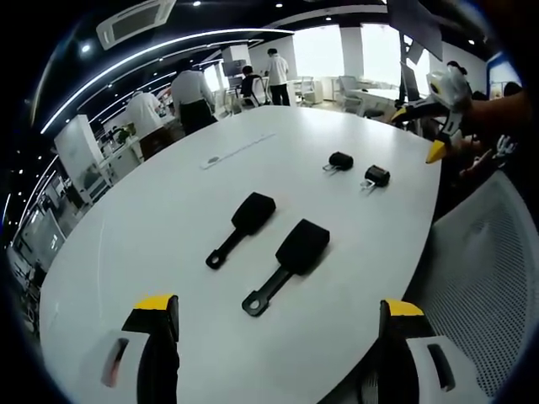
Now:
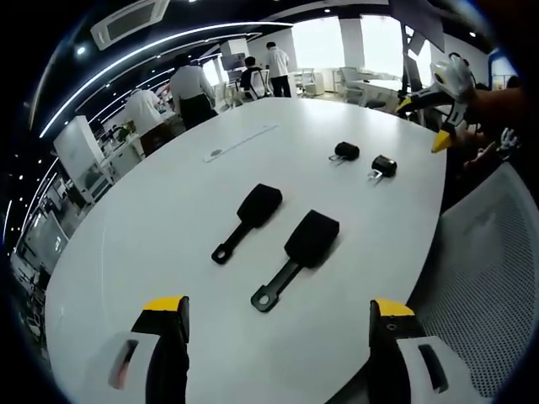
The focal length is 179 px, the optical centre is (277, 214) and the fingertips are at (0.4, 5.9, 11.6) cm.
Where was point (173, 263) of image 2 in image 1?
[167, 267]
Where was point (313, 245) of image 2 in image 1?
[303, 253]
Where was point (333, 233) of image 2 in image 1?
[323, 242]
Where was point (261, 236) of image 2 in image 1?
[254, 243]
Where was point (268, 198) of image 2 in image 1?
[261, 206]
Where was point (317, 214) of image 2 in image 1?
[308, 223]
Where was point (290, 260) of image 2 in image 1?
[281, 267]
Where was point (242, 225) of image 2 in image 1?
[236, 232]
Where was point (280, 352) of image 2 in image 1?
[269, 355]
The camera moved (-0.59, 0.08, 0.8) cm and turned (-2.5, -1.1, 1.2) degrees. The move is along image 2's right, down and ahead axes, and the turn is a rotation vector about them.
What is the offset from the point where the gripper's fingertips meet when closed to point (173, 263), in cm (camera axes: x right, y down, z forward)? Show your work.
Match in image 1: (167, 267)
Lens distortion: too large to triangulate
Estimated depth ≈ 27.8 cm
Right of the camera ≈ -19.2 cm
Down from the camera ≈ 9.0 cm
Offset = (right, down, depth) - fingertips = (-19.2, 9.0, 27.8) - (0.4, 5.9, 11.6) = (-19.6, 3.1, 16.2) cm
Between the fingers? no
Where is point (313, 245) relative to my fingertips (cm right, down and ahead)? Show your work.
Match in image 1: (303, 253)
Lens distortion: small
Corrected for the turn = (303, 253) rotated by (2.5, 1.1, -1.2) degrees = (307, 244)
Shift in x = 307 - 313 = -6 px, too small to triangulate
Estimated depth ≈ 22.9 cm
Right of the camera = (x - centre x) · depth / focal length = (313 - 277) · 22.9 / 179 = 4.6 cm
Down from the camera = (y - centre y) · depth / focal length = (245 - 214) · 22.9 / 179 = 4.0 cm
Offset = (right, down, depth) - fingertips = (4.6, 4.0, 22.9) - (0.4, 5.9, 11.6) = (4.2, -1.9, 11.3) cm
Between the fingers? no
